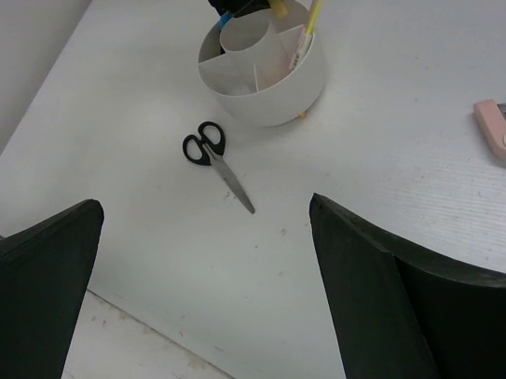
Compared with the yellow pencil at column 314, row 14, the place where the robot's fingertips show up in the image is lower.
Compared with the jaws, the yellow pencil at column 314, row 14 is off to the right.
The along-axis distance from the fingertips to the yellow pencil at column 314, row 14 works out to 28.5 centimetres.
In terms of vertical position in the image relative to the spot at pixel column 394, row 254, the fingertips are further up.
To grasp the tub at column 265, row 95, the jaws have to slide right.
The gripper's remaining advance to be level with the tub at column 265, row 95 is 22.9 centimetres.
